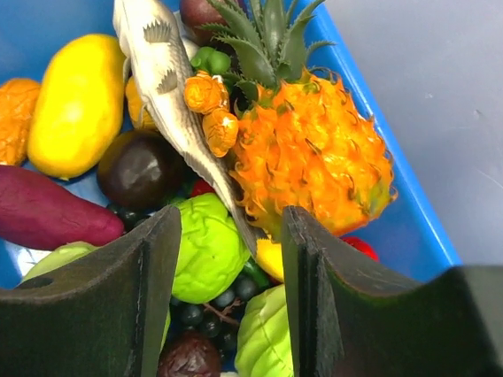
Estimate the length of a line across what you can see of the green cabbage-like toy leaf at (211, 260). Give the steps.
Actual span ≈ 6.9 cm
Endpoints: (209, 300), (216, 194)
Span in pixels = sqrt((216 - 209)^2 + (300 - 194)^2) = 106 px
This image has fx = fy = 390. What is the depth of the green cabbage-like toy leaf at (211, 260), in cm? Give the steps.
Distance from the camera = focal length * actual span / span in pixels = 390 * 6.9 / 106 = 25.4 cm
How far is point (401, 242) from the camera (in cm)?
30.7
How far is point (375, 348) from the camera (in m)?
0.06
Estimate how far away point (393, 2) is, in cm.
33.8
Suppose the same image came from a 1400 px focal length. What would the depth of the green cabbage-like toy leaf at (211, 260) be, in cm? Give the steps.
Distance from the camera = focal length * actual span / span in pixels = 1400 * 6.9 / 106 = 91.1 cm
